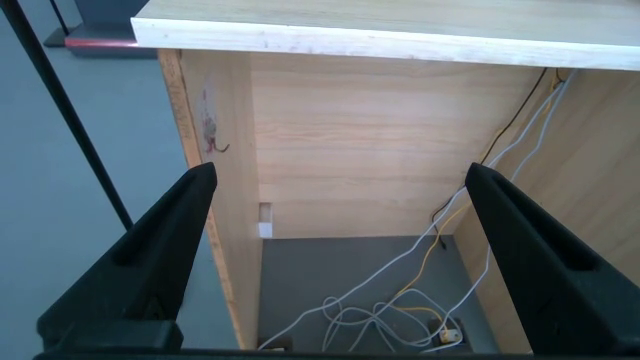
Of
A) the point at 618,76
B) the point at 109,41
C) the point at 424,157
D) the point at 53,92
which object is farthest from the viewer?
the point at 109,41

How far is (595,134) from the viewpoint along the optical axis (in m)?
0.735

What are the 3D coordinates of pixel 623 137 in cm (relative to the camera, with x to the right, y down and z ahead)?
(60.8, -11.6, 68.1)

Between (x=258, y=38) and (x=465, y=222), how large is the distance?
1150mm

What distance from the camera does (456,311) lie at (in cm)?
111.4

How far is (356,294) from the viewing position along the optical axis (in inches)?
43.71

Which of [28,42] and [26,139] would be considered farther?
[26,139]

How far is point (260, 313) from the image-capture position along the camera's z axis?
1048 millimetres

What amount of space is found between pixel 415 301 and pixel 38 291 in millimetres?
1241

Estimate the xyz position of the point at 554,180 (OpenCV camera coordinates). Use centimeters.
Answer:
(57.9, -3.5, 83.7)

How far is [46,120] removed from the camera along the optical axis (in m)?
1.590

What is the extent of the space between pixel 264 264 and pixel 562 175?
890mm

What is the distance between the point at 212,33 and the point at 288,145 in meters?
0.700

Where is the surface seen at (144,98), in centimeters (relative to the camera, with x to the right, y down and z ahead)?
(-96.2, -52.3, 183.5)

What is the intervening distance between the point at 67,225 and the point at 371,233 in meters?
1.147

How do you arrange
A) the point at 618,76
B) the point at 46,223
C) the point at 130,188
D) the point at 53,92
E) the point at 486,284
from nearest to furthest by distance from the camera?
the point at 53,92 < the point at 618,76 < the point at 486,284 < the point at 46,223 < the point at 130,188

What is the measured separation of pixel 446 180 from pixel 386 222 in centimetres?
25.5

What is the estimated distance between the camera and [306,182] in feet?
3.323

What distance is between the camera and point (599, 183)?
2.397 ft

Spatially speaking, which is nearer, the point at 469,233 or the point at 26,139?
the point at 469,233

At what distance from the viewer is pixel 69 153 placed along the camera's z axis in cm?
148.3

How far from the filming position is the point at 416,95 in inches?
32.72

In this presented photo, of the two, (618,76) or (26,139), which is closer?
(618,76)
